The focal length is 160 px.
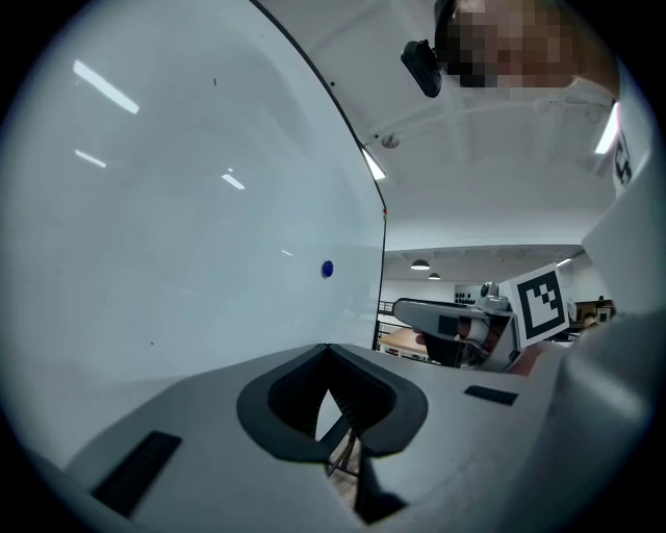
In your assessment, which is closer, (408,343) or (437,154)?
(408,343)

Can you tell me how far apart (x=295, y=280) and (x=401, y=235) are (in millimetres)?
3172

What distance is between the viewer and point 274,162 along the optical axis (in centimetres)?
16.0

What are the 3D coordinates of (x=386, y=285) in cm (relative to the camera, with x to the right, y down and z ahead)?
(241.2, 86.8, 686.3)

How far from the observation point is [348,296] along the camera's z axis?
375 mm

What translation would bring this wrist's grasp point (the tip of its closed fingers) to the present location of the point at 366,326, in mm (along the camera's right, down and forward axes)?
(116, 167, 441)

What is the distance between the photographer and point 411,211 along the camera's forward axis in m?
2.956

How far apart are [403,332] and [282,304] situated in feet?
7.546

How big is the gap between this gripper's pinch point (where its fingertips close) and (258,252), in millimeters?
119

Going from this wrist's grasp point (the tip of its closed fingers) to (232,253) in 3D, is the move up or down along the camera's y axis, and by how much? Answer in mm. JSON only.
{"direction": "up", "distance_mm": 66}

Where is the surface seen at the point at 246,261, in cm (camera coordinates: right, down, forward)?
(-8.6, -0.5, 14.3)

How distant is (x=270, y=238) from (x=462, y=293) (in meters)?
9.572

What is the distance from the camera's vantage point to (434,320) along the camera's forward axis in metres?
0.152

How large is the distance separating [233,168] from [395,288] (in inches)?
289.76

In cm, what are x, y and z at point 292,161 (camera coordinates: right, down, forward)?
(-5.5, -14.2, 18.6)

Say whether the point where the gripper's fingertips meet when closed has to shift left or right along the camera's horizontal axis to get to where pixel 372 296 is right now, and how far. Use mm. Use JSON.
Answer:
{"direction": "right", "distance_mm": 141}

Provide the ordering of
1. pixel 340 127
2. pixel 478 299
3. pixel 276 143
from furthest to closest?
1. pixel 478 299
2. pixel 340 127
3. pixel 276 143

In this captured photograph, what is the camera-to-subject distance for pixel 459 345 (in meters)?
0.149

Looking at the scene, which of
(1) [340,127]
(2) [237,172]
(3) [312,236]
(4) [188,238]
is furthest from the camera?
(1) [340,127]

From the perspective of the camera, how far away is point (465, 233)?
2226mm

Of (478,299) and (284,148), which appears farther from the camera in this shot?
(478,299)

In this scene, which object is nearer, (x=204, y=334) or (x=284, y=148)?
(x=204, y=334)

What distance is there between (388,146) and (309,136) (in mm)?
1664

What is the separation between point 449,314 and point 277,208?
227 mm

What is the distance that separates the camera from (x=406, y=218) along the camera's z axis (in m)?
2.995

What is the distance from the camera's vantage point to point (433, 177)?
2602 millimetres

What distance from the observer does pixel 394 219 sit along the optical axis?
3.135 metres
